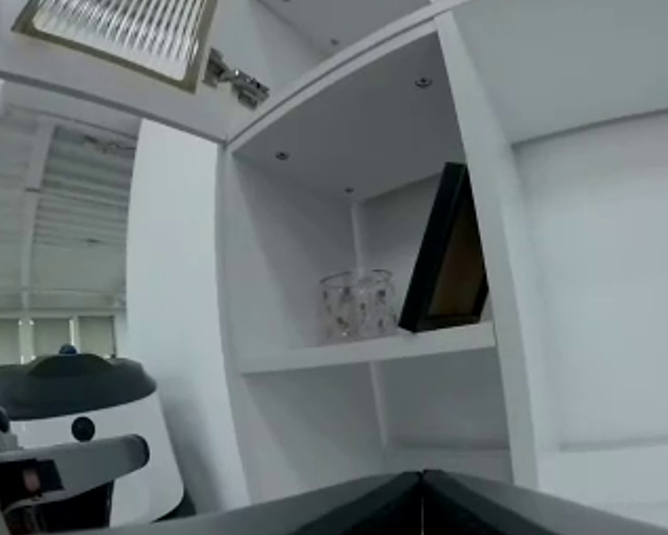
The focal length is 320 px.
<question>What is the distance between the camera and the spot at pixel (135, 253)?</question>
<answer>54.9 inches from the camera.</answer>
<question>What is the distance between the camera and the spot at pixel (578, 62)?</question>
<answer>9.1 inches from the camera.</answer>
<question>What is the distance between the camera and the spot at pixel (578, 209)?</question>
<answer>12.8 inches from the camera.</answer>
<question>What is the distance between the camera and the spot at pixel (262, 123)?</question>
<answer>13.5 inches from the camera.</answer>
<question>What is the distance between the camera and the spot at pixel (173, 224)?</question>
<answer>43.9 inches from the camera.</answer>
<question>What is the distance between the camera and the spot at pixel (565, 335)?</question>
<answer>12.4 inches from the camera.</answer>
